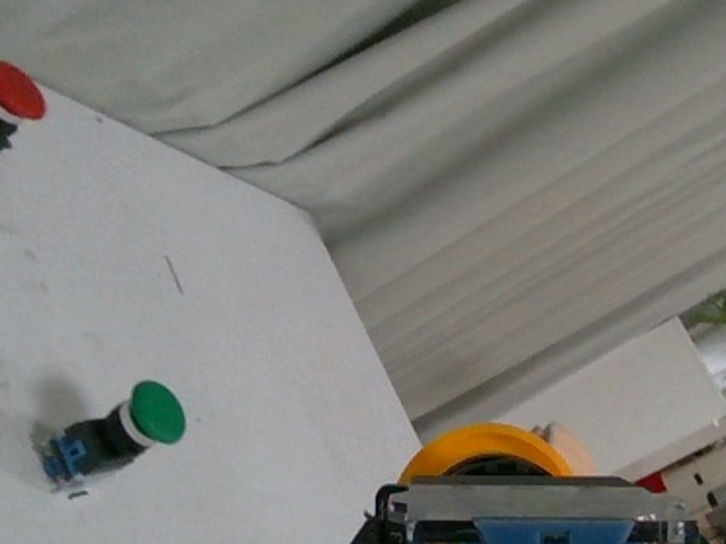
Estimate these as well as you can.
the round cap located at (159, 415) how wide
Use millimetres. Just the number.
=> 37
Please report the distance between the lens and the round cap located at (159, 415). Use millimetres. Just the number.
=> 422
